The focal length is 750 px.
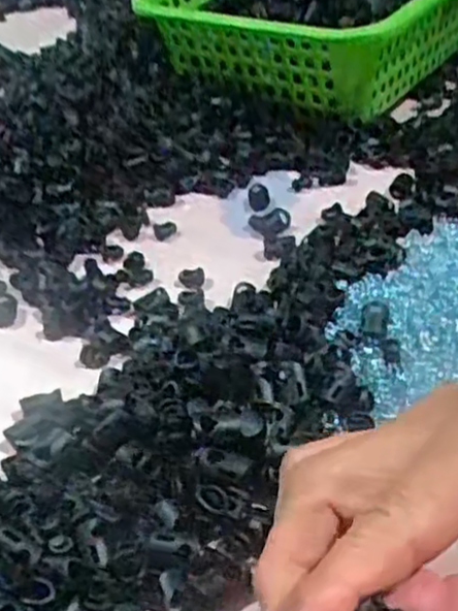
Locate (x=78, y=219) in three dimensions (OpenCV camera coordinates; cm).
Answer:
(-9.5, -5.2, 51.9)

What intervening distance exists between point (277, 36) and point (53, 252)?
207 mm

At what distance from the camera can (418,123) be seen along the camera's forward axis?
0.572 m

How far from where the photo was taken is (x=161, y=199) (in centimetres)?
54.4

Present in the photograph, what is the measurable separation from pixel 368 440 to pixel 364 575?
0.047 metres

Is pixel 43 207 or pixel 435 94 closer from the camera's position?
pixel 43 207

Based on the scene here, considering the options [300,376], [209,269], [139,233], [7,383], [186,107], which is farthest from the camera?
[186,107]

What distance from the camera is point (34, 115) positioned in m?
0.582

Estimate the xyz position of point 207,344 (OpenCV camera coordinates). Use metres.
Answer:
(-0.009, 0.018, 0.350)

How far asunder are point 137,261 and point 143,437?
0.595ft

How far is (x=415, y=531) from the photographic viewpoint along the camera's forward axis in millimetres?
177

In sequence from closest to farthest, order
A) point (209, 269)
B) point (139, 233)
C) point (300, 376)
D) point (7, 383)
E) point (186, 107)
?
point (300, 376) → point (7, 383) → point (209, 269) → point (139, 233) → point (186, 107)

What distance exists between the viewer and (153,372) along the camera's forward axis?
0.347m

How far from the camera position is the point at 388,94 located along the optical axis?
585 mm

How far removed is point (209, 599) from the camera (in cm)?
26.5

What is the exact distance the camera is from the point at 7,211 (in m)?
0.525

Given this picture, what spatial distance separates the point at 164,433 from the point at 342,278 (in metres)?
0.159

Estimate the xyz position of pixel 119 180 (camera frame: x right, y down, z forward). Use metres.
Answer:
(-0.072, -0.081, 0.548)

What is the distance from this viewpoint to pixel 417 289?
39.5cm

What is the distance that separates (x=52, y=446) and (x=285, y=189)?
0.276 meters

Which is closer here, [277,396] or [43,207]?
[277,396]

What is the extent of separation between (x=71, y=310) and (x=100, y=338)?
0.033 meters

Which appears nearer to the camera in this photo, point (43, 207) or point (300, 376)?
point (300, 376)
